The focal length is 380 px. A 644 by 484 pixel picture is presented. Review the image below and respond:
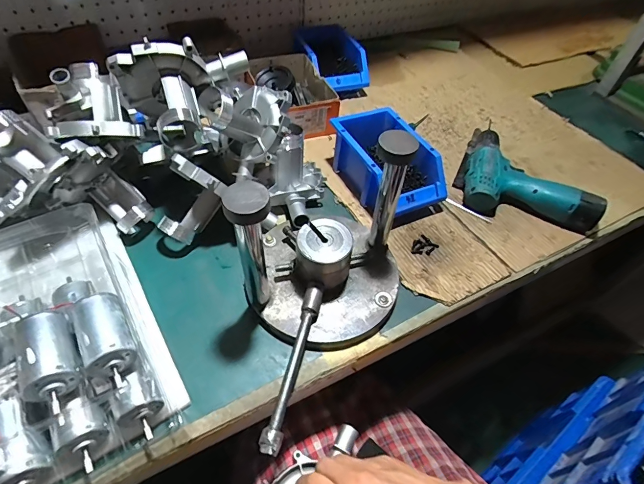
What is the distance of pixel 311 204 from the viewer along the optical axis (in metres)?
0.573

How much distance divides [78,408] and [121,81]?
353 millimetres

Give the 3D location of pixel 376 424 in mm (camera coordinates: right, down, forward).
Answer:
(79, 264, 546)

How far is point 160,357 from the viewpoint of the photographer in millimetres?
415

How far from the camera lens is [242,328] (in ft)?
1.467

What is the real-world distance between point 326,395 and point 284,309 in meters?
0.162

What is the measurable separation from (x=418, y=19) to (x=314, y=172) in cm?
54.7

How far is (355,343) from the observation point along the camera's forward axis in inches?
17.51

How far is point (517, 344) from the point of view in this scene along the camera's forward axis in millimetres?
1230

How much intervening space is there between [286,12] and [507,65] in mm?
461

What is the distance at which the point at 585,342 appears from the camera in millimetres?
1136

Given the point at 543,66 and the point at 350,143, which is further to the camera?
the point at 543,66

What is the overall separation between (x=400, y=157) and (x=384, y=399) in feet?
1.278

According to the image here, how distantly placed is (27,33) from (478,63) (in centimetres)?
82.9

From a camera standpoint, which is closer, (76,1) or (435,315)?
(435,315)

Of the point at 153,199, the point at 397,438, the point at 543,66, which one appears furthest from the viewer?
the point at 543,66

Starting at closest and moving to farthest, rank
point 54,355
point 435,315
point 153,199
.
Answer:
point 54,355
point 435,315
point 153,199

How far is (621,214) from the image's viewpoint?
675 mm

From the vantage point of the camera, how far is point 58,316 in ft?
1.165

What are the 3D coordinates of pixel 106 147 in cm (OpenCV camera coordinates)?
(-26.5, -11.7, 46.6)

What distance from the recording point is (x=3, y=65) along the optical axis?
65.0cm

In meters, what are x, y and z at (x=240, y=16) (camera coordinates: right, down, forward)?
(-0.162, -0.448, 0.752)
